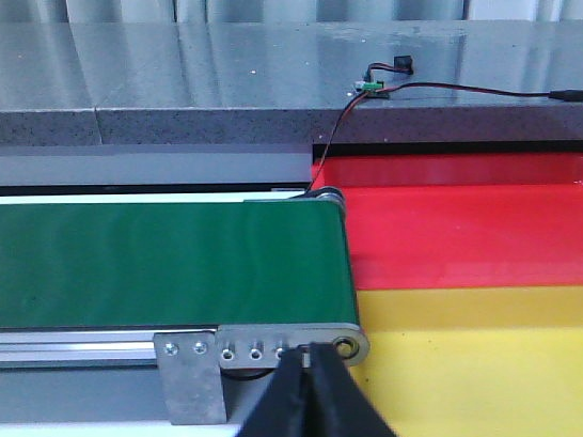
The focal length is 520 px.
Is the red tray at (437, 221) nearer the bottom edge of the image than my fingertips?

No.

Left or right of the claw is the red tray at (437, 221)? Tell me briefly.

right

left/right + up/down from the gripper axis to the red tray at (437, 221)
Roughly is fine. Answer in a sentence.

The sideways and vertical offset from the gripper's axis to the red tray at (437, 221) is 13 centimeters to the right and 9 centimeters down.

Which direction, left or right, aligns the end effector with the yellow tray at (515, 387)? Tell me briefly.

Going by the photo, right.

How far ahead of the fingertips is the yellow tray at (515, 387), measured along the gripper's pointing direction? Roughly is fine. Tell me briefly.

Close to 18 centimeters.

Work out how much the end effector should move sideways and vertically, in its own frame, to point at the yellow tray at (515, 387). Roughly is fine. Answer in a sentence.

The gripper should go 13 centimeters to the right and 13 centimeters down.

